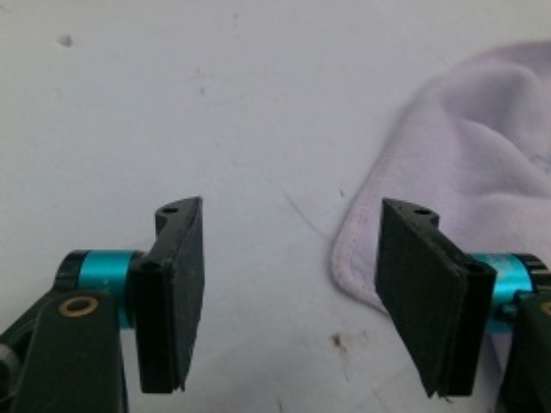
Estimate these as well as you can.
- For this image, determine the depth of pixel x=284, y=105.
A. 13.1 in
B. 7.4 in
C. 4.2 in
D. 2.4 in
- B.
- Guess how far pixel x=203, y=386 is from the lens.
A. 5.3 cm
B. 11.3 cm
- B.
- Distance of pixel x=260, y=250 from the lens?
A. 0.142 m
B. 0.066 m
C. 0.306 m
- A.
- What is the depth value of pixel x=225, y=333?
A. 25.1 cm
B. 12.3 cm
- B.
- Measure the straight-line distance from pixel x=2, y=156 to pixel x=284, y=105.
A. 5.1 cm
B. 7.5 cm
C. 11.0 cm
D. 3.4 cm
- C.
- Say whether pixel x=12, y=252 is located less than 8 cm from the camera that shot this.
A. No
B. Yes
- A.
